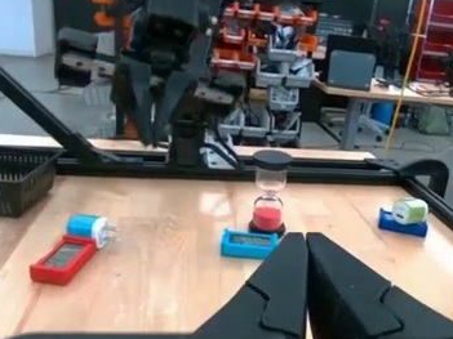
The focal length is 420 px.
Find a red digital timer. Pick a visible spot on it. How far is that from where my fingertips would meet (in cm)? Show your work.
Where the fingertips would meet: at (303, 247), depth ≈ 10.9 cm
Red digital timer: at (56, 270), depth ≈ 38.3 cm
Ahead = object depth − fingertip depth = 38.3 − 10.9 = 27.4 cm
Right of the fingertips ≈ -20.1 cm
Down from the fingertips ≈ 6.8 cm
Distance = √(ahead² + right² + down²) = √(27.4² + (-20.1)² + 6.8²) = 34.7 cm
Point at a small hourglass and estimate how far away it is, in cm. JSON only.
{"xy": [274, 160], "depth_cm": 49.8}
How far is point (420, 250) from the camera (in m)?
0.513
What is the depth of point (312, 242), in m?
0.097
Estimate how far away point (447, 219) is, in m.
0.586
